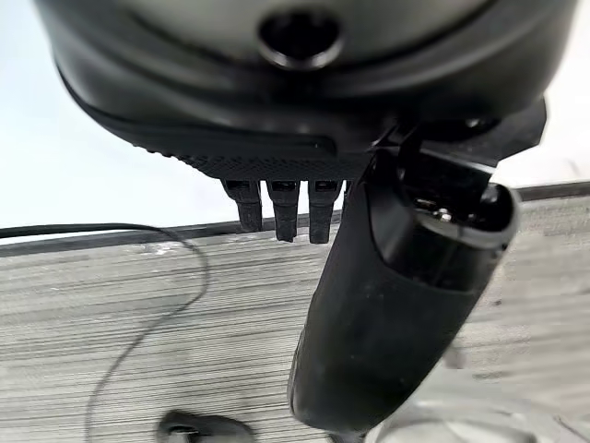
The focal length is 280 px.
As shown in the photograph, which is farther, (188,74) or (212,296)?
(212,296)

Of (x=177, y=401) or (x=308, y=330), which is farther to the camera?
(x=177, y=401)

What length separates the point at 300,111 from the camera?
57 mm

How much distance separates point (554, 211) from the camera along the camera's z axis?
0.605 metres

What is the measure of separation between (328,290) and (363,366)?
23mm

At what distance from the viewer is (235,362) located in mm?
563

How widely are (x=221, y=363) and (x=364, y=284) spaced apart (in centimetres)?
58.3

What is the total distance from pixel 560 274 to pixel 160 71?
0.779 meters

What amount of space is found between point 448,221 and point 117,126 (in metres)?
0.075

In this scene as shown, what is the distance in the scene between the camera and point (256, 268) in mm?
591

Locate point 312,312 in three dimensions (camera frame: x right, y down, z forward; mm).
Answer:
(2, 25, 89)

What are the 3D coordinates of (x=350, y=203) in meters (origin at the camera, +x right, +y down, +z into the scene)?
(0.011, -0.008, 0.073)

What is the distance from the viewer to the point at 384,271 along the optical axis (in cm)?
6.6

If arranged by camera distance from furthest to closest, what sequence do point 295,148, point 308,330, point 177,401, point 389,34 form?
1. point 177,401
2. point 308,330
3. point 295,148
4. point 389,34

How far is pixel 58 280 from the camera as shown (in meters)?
0.581

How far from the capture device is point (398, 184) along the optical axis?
62 millimetres

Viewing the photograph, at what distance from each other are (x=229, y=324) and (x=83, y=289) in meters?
0.310

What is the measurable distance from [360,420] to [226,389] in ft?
1.855

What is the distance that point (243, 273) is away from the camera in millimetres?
589

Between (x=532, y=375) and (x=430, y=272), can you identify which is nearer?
(x=430, y=272)

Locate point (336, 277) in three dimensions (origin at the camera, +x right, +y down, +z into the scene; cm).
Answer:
(0.8, 1.2, 7.7)

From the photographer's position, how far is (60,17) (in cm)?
4.2

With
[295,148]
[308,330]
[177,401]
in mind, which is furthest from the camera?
[177,401]
